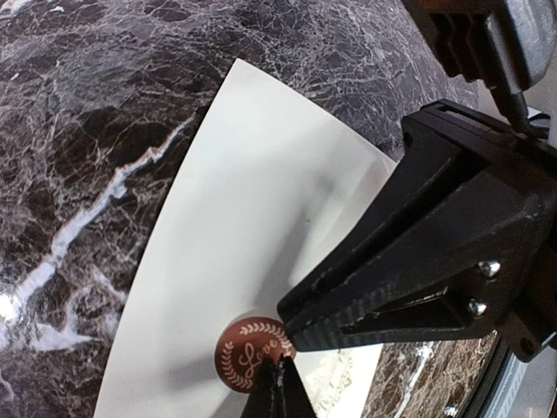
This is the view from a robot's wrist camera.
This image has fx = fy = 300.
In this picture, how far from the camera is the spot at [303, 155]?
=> 12.0cm.
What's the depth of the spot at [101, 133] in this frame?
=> 8.5cm.
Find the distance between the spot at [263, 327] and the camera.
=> 9.7cm.
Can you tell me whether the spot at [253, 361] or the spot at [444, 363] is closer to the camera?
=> The spot at [253, 361].
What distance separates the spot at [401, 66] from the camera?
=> 17.7cm.
